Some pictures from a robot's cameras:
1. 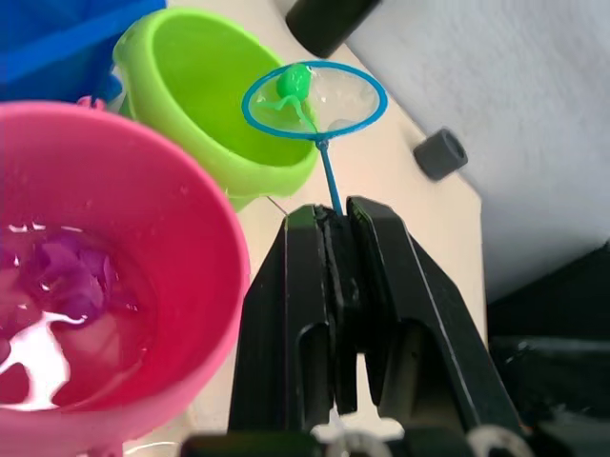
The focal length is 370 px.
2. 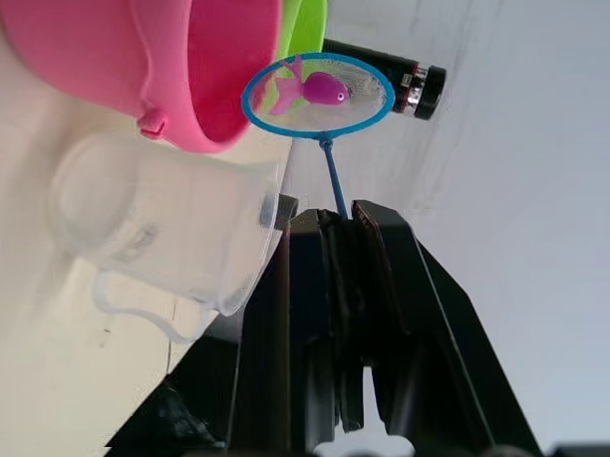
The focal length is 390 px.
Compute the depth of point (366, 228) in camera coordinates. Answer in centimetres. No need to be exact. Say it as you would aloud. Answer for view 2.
Eight centimetres
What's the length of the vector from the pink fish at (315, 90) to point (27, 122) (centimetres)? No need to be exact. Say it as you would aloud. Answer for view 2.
Fourteen centimetres
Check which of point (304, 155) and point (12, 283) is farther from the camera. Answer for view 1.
Point (304, 155)
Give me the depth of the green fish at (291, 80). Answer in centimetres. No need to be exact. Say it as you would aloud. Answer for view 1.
Nineteen centimetres
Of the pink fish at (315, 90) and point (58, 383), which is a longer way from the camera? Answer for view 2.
Point (58, 383)
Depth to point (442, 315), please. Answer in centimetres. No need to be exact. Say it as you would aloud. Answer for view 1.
Six centimetres
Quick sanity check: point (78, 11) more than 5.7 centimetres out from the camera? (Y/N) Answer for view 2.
Y
